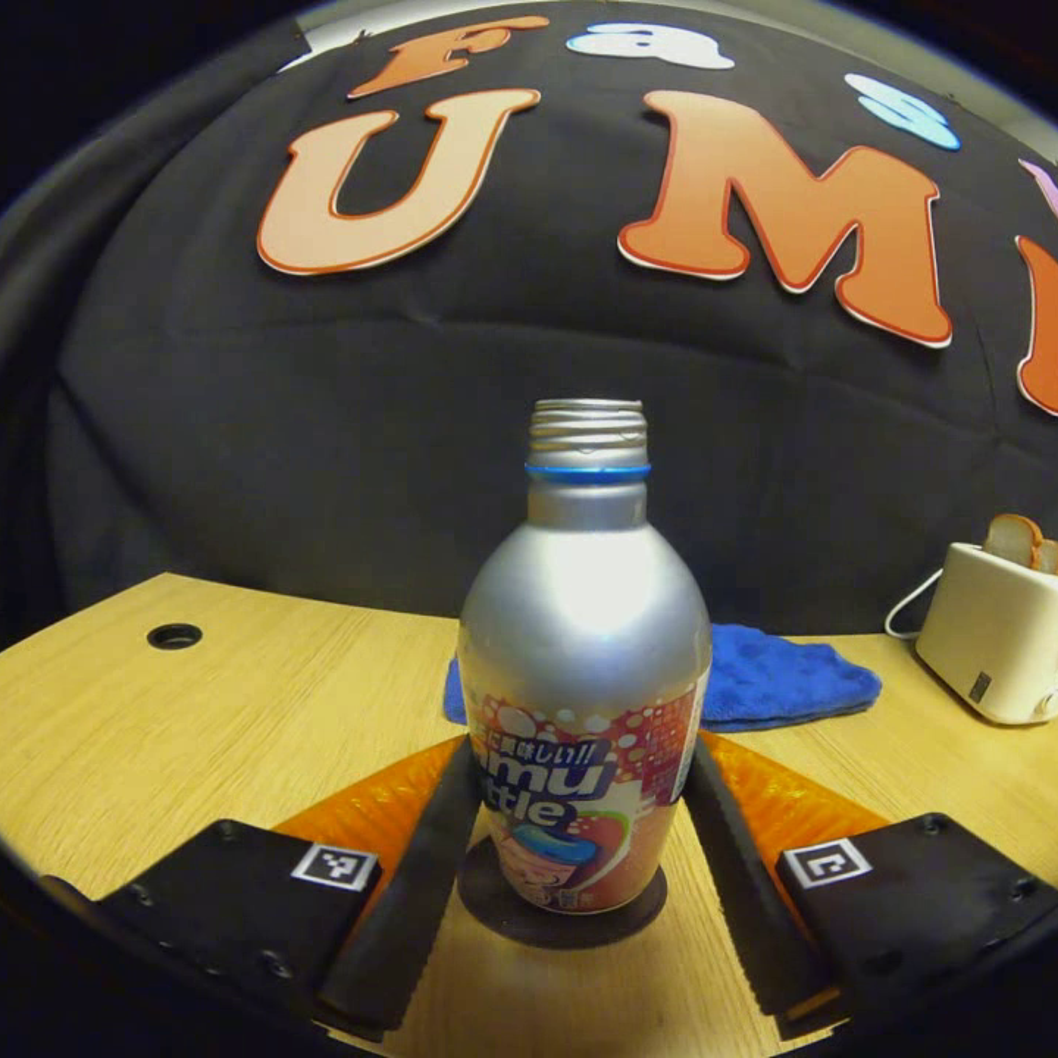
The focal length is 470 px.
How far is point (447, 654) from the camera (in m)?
0.347
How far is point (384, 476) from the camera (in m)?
0.362
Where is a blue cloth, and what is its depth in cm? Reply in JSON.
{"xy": [783, 685], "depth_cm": 29.8}
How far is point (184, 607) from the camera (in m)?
0.321
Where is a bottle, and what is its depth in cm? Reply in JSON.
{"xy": [581, 651], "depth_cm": 8.8}
